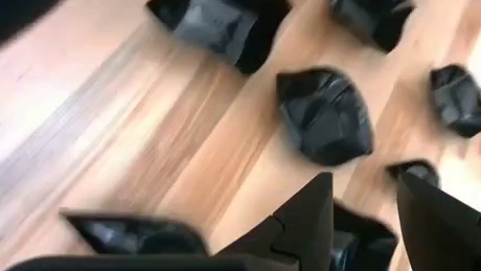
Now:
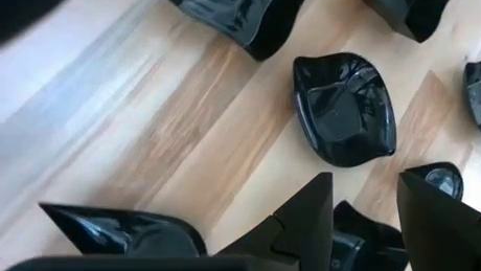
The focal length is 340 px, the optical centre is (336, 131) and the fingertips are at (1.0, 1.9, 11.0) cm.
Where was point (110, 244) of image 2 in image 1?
[122, 246]
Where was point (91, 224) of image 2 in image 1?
[106, 229]
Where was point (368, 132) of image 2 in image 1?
[348, 136]
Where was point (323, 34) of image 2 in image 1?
[300, 50]
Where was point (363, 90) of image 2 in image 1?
[340, 99]
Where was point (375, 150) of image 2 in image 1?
[355, 151]
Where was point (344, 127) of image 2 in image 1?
[326, 132]
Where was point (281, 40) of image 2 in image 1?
[263, 58]
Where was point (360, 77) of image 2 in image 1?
[336, 87]
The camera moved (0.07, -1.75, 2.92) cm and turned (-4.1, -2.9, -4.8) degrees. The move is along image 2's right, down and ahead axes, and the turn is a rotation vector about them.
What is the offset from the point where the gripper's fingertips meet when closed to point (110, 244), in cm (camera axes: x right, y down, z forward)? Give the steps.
Same point in image 1: (122, 246)
Lens distortion: small
Corrected for the turn = (122, 246) rotated by (4.1, 2.9, 4.8) degrees = (142, 200)
Shift in y = 200 - 244 = -44 px
Pixels from centre = 200 - 131 = 69 px
Depth = (focal length * move down - pixels from centre * move ahead) / shift = (340 * (-1.75) - 69 * 2.92) / (-44) = (-595 - 201.48) / (-44) = -796.48 / (-44) = 18.1 cm
Right of the camera ≈ -12.2 cm
Down from the camera ≈ 6.1 cm
From the fingertips = (right, down, depth) - fingertips = (-12.2, 6.1, 18.1) - (1.0, 1.9, 11.0) = (-13.2, 4.2, 7.1) cm
Between the fingers? no
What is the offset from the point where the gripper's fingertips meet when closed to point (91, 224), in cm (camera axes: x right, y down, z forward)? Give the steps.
Same point in image 1: (106, 229)
Lens distortion: small
Corrected for the turn = (106, 229) rotated by (4.1, 2.9, 4.8) degrees = (128, 183)
Shift in y = 183 - 224 = -41 px
Pixels from centre = 183 - 131 = 52 px
Depth = (focal length * move down - pixels from centre * move ahead) / shift = (340 * (-1.75) - 52 * 2.92) / (-41) = (-595 - 151.84) / (-41) = -746.84 / (-41) = 18.2 cm
Right of the camera ≈ -13.3 cm
Down from the camera ≈ 5.0 cm
From the fingertips = (right, down, depth) - fingertips = (-13.3, 5.0, 18.2) - (1.0, 1.9, 11.0) = (-14.3, 3.1, 7.2) cm
Between the fingers? no
